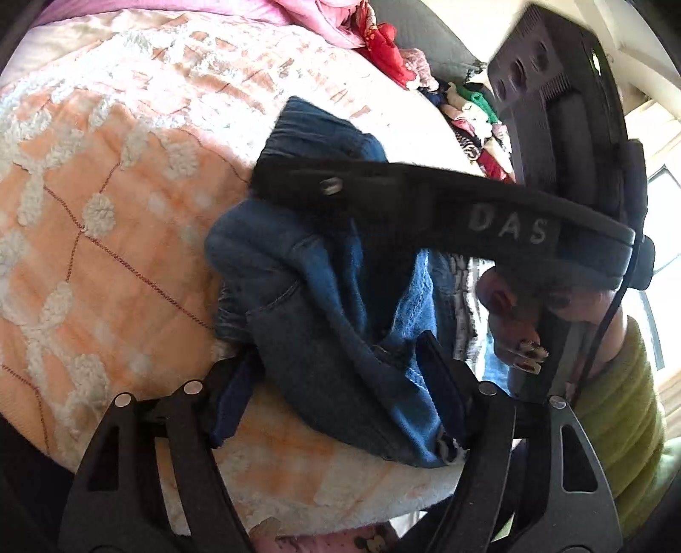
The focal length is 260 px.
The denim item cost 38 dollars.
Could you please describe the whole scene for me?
A hand-held black gripper is positioned over a bundle of blue denim on a bed with a peach-coloured, textured cover. A person in a green sleeve is holding a black device, and a pile of colourful fabric items lies in the background. Bright light comes in through a window on the right.
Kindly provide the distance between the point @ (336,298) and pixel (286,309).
1.7 cm
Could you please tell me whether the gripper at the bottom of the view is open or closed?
It is open.
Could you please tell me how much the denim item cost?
The denim item cost 38 dollars.
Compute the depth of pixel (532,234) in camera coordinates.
4.8 cm
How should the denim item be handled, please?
Please grip a thick fold of the fabric firmly and lift it slowly so it doesn't snag or slip.
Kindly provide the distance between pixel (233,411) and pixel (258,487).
5.3 cm
